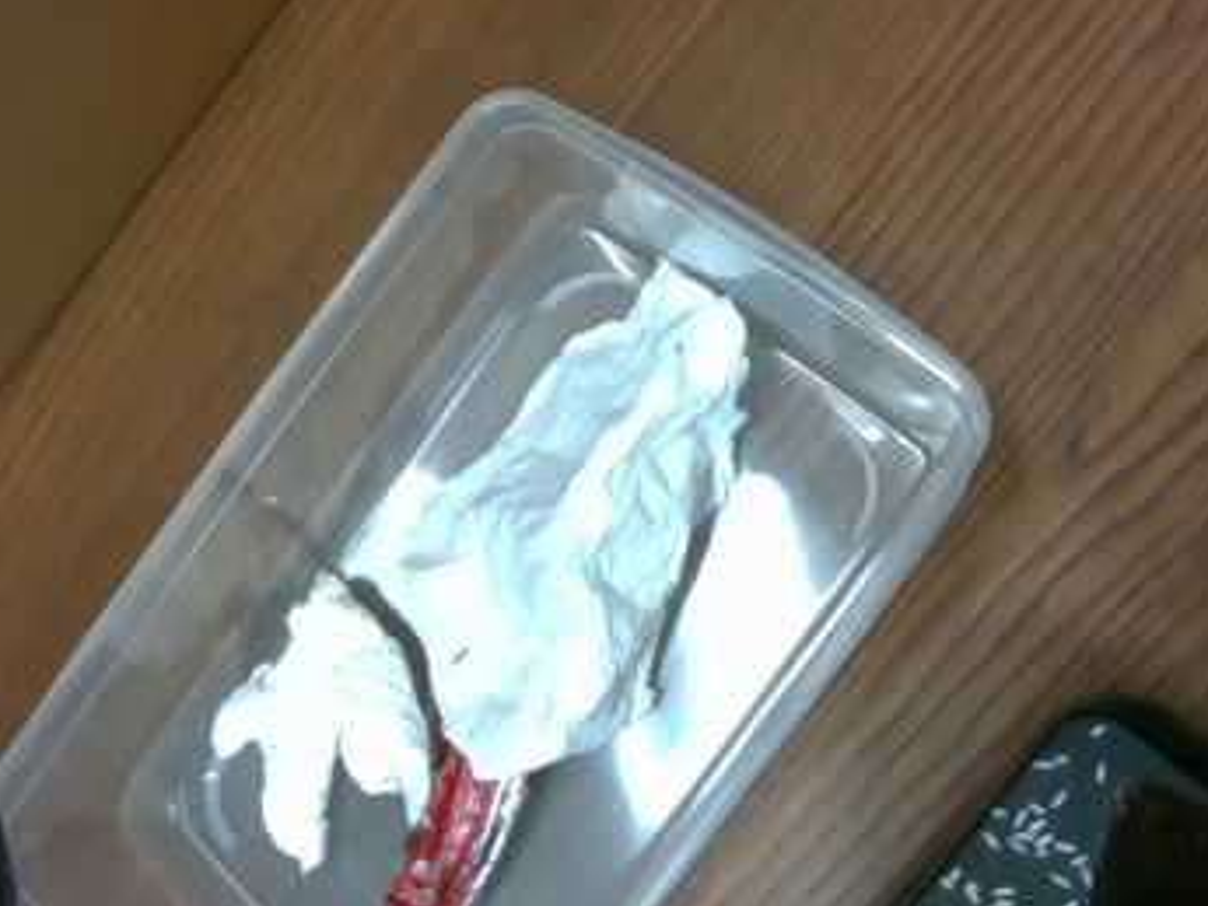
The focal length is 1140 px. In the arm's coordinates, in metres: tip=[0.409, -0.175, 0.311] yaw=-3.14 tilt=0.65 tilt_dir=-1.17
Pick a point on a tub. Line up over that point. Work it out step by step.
Tub: at (141, 743)
Where the gripper would land: (801, 666)
Error right in the picture ≈ -0.254 m
Error up in the picture ≈ -0.036 m
Picture right, in the arm's axes = (cos(yaw), sin(yaw)) = (cos(-3.14), sin(-3.14)) = (-1.000, -0.002)
Picture up, in the arm's axes = (-sin(yaw), cos(yaw)) = (0.002, -1.000)
Move = error right * picture right + error up * picture up = -0.254 * (-1.000, -0.002) + (-0.036) * (0.002, -1.000) = (0.254, 0.037) m
New position = tip + move = (0.409, -0.175) + (0.254, 0.037) = (0.663, -0.138) m
Distance to move = sqrt(0.254^2 + 0.037^2) = 0.257 m
Already lined up (within 0.02 m)? 0.257 >= 0.02, so no
